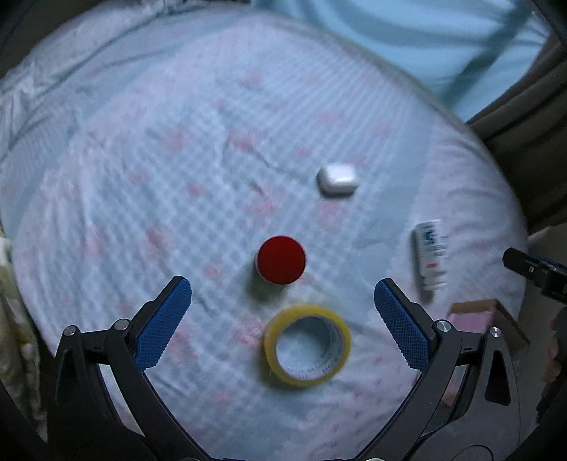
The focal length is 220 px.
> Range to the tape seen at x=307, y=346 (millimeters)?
Around 231mm.
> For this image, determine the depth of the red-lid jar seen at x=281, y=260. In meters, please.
0.225m from the camera.
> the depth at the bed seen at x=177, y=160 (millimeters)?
Roughly 275mm.
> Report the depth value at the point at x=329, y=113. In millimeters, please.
It's about 348mm away.
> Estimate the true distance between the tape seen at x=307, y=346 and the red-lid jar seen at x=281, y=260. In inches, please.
About 4.5in, straight-line.
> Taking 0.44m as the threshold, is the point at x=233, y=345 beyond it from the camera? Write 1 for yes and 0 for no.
0
